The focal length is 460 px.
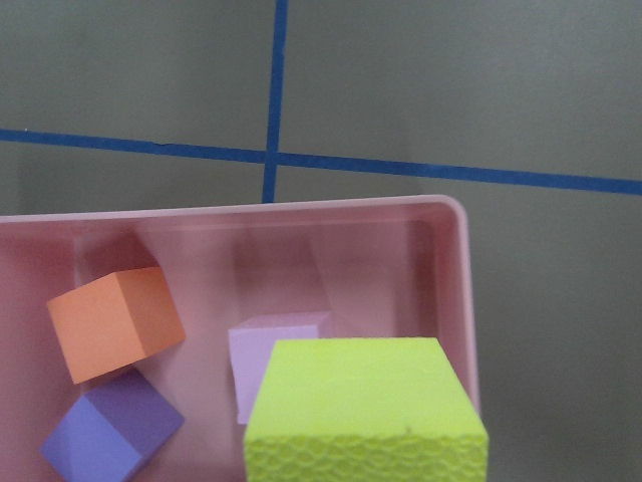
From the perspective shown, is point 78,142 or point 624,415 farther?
point 78,142

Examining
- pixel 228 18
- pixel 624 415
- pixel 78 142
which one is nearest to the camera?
pixel 624 415

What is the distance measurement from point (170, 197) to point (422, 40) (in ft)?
0.780

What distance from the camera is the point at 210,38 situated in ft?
1.247

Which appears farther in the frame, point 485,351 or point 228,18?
point 228,18

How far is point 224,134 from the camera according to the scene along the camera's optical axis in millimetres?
376

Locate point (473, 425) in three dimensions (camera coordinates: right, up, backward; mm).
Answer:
(38, -46, -115)

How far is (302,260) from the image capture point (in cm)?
34.9

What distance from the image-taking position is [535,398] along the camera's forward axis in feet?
1.109

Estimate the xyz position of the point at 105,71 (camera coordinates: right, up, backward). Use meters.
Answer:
(-0.186, 0.144, -0.399)

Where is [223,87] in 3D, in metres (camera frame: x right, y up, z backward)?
(-0.080, 0.123, -0.377)

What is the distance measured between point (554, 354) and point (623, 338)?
49 mm

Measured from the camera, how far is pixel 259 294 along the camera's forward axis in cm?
35.4

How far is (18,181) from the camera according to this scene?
0.410 m

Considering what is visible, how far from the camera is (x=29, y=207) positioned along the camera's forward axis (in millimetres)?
408

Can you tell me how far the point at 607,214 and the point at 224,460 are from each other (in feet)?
1.110

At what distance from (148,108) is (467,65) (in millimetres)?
261

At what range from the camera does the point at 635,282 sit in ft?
1.084

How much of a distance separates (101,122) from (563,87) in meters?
0.373

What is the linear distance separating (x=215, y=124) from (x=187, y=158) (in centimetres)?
3.6

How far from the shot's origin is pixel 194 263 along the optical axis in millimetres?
364

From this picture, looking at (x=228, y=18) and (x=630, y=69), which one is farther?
(x=228, y=18)

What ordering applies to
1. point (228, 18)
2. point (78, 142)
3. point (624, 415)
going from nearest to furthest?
point (624, 415) < point (228, 18) < point (78, 142)
